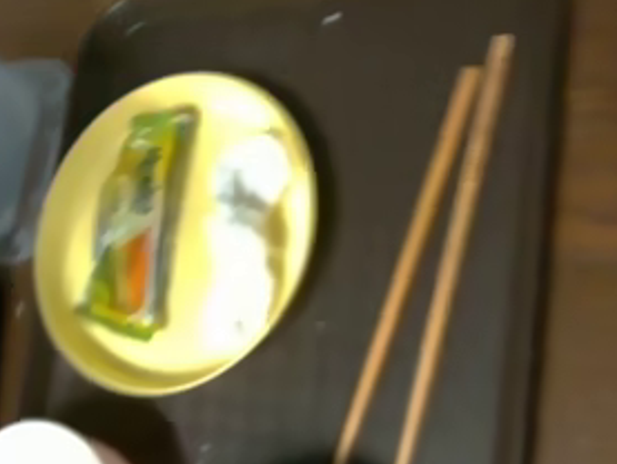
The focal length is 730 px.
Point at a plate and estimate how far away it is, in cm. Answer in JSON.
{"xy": [159, 366], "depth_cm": 40.9}
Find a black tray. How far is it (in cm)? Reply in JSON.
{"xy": [353, 32], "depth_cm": 39.5}
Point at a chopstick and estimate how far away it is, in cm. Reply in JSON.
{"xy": [500, 47], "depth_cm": 35.5}
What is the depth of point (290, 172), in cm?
38.4
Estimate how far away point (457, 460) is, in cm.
33.5
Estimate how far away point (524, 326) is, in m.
0.331
